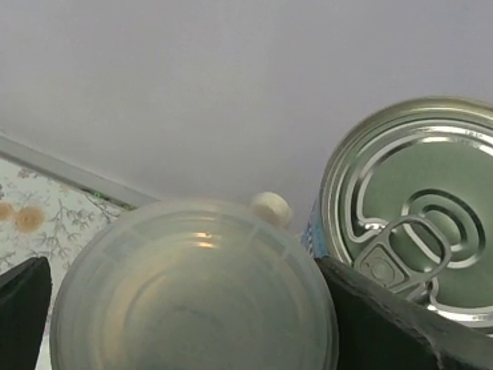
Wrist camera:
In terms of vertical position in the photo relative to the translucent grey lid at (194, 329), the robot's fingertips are further up.
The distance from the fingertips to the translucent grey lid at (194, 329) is 3.8 cm.
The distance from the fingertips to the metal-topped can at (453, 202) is 9.2 cm.
